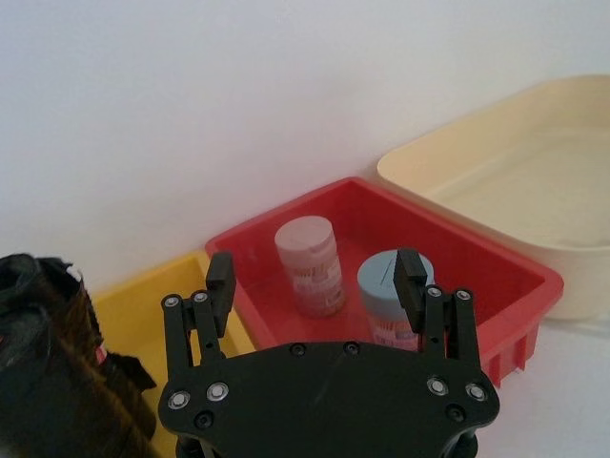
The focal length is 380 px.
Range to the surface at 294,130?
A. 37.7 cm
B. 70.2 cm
A
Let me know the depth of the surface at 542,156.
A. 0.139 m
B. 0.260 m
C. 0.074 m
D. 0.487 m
D
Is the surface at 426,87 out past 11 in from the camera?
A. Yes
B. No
A
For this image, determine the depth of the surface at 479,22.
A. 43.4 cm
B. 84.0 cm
A
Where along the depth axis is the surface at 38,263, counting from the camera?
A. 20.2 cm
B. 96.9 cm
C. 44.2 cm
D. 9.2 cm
A
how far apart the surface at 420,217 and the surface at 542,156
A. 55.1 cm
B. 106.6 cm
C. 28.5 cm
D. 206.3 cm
C
